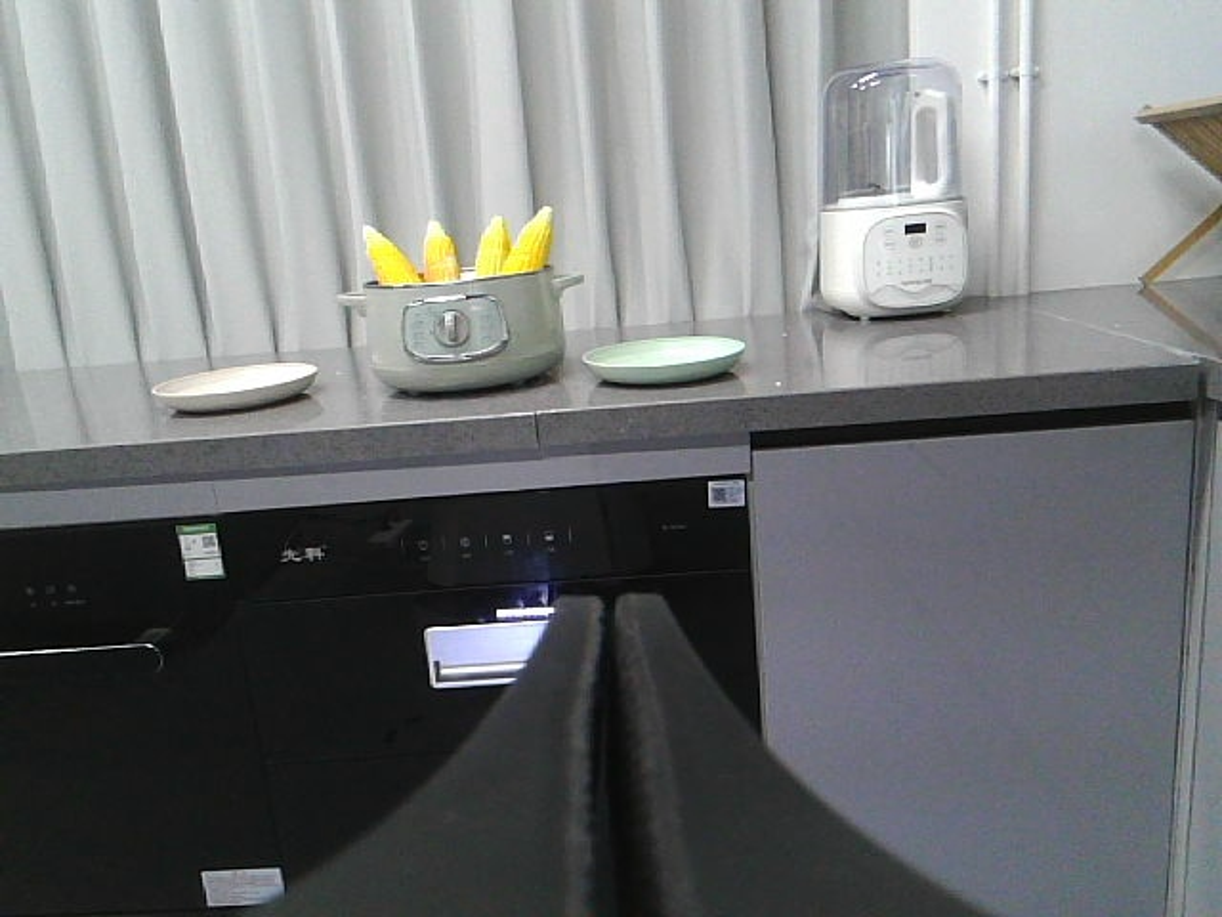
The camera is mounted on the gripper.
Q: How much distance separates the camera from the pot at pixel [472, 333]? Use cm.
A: 109.6 cm, roughly.
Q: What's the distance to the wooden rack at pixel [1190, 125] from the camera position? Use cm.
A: It's 141.1 cm away.
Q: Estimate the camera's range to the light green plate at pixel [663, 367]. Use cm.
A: The light green plate at pixel [663, 367] sits about 107.2 cm away.
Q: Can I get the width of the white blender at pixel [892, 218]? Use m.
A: Close to 0.225 m.
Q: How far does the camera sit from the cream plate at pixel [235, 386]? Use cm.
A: Roughly 126.4 cm from the viewpoint.
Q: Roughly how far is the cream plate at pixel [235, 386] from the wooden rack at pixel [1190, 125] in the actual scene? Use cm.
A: Looks like 141.8 cm.
